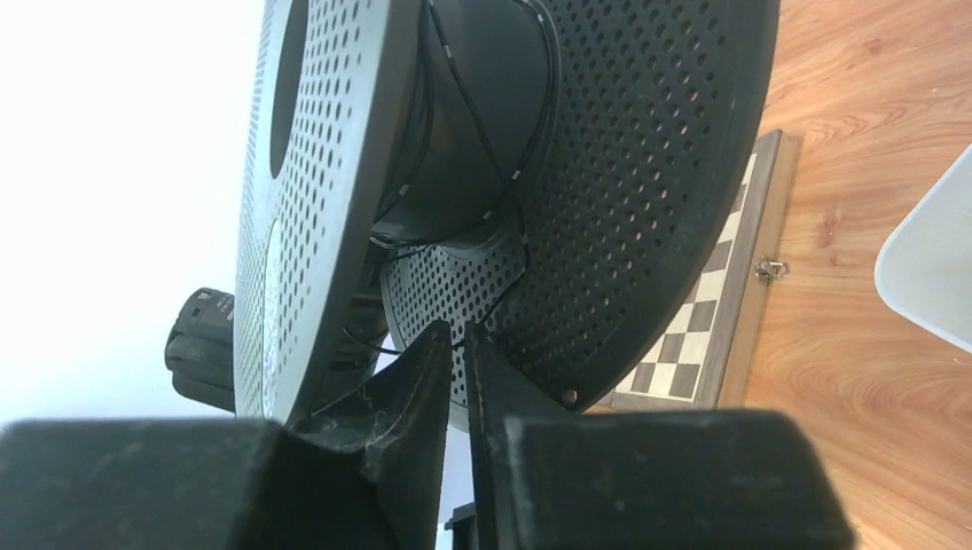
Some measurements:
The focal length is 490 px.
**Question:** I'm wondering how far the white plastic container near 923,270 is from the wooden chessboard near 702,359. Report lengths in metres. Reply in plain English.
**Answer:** Taking depth into account, the wooden chessboard near 702,359 and the white plastic container near 923,270 are 0.195 metres apart.

